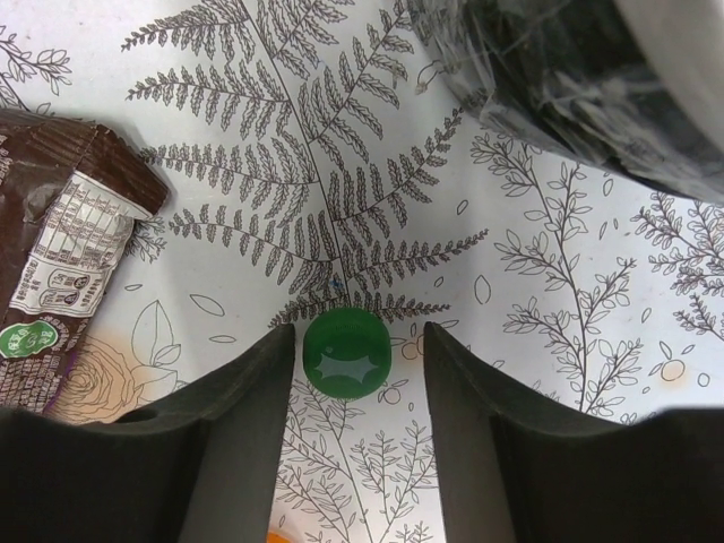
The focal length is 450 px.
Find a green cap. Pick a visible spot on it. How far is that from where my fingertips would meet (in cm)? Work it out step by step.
Where the fingertips would meet: at (358, 333), depth ~ 14.9 cm
Green cap: at (347, 350), depth ~ 14.1 cm
Forward = object depth - fingertip depth = 14.1 - 14.9 = -0.8 cm
Right of the fingertips ~ -0.3 cm
Down from the fingertips ~ 0.4 cm
Distance = sqrt(forward**2 + right**2 + down**2) = sqrt((-0.8)**2 + (-0.3)**2 + 0.4**2) = 0.9 cm
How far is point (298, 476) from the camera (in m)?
0.17
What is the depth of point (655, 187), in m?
0.07
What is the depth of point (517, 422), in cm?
6.8
